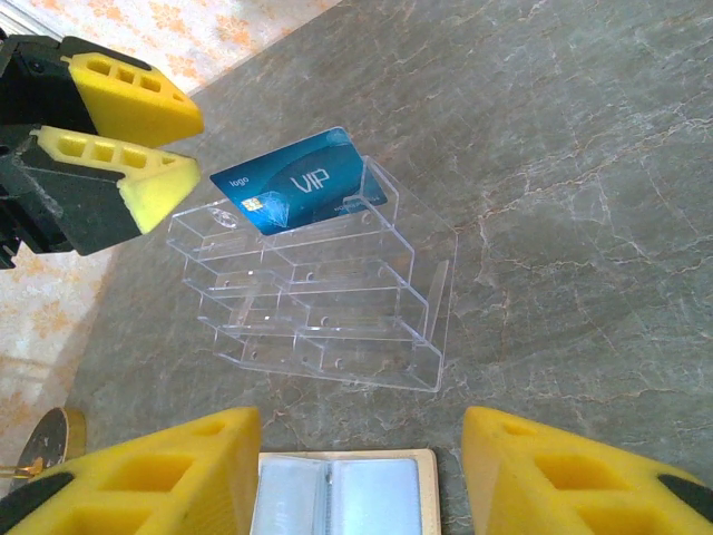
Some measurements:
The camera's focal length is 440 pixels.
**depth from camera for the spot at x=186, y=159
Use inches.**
8.1 inches

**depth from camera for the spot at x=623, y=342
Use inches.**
8.1 inches

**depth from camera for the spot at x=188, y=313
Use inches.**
18.5 inches

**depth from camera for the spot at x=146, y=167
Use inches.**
7.6 inches

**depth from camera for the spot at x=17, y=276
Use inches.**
25.5 inches

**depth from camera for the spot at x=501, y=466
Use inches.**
2.7 inches

